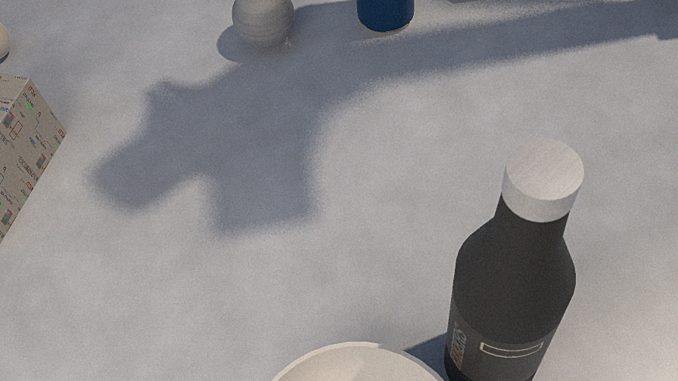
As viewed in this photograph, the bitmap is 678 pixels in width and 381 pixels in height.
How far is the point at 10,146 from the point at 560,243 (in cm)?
42.9

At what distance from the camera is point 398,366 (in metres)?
0.43

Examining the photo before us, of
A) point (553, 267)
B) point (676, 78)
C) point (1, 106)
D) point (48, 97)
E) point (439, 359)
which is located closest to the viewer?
point (553, 267)

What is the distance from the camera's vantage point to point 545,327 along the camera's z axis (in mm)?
343

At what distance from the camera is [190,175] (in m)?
0.57

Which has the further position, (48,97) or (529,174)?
(48,97)

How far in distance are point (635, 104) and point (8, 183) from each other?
51.1 centimetres

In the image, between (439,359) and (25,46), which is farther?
(25,46)

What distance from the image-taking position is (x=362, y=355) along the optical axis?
0.44 meters

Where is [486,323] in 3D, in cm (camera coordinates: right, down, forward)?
(7.4, 6.6, 34.5)

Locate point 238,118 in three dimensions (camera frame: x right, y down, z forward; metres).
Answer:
(-0.087, -0.063, 0.601)

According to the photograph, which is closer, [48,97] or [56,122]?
[56,122]

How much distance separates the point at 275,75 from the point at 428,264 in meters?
0.23

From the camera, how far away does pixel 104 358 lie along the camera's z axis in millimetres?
492

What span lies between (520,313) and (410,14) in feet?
1.23

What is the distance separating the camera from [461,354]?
404mm

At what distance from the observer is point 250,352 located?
0.49m

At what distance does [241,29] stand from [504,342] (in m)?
0.38

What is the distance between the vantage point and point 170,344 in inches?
19.45

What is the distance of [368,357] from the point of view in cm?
43.8

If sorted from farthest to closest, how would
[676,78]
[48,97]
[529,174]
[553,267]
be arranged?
[48,97] → [676,78] → [553,267] → [529,174]

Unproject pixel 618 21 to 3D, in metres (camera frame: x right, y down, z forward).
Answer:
(0.252, -0.152, 0.625)

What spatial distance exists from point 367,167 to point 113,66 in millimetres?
268
